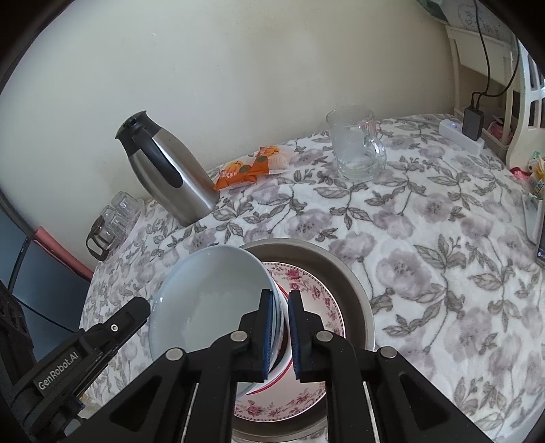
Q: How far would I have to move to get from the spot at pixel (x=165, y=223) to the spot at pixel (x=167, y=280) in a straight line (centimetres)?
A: Roughly 41.0 centimetres in a straight line.
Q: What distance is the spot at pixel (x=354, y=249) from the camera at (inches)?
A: I'd estimate 10.7 inches.
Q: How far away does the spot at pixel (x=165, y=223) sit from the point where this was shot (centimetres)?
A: Looks like 50.1 centimetres.
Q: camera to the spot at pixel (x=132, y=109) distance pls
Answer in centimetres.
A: Maybe 39.9 centimetres.
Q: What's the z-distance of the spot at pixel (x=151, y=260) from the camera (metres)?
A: 0.427 metres, roughly.
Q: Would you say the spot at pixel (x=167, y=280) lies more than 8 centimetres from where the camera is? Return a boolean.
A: True
